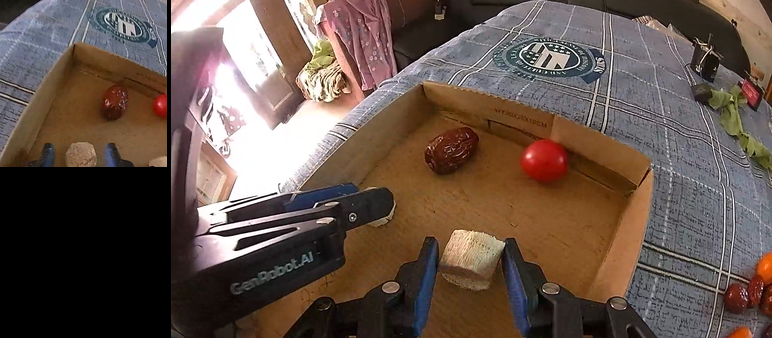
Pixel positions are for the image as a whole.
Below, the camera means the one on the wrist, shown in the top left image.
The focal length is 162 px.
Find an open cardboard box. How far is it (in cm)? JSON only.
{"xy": [34, 118], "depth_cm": 12.9}
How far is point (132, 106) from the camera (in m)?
0.183
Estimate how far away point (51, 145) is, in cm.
11.7
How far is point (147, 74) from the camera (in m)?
0.176
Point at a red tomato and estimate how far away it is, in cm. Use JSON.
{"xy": [164, 105], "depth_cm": 17.0}
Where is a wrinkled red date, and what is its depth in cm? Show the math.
Pixel: (114, 102)
Opposite edges: (112, 120), (116, 84)
Size in pixels = sqrt((116 - 112)^2 + (120 - 84)^2) = 36 px
Actual size ≈ 3.8 cm
Depth = focal length * actual size / size in pixels = 162 * 3.8 / 36 = 17.1 cm
